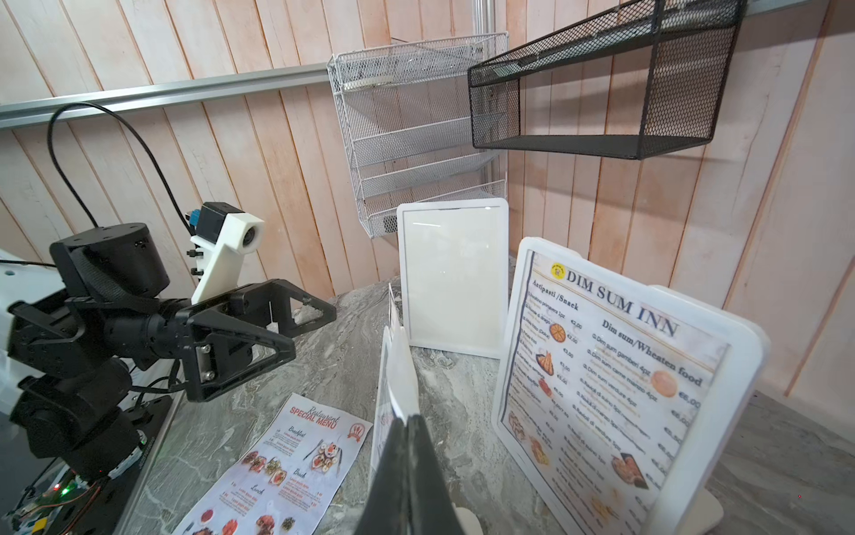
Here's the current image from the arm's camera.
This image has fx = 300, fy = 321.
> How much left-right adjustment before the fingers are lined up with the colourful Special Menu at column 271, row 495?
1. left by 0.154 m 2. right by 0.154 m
1
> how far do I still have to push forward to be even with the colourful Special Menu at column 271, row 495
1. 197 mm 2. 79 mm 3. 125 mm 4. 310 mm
3
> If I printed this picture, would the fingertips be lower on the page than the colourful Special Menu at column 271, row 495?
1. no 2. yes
1
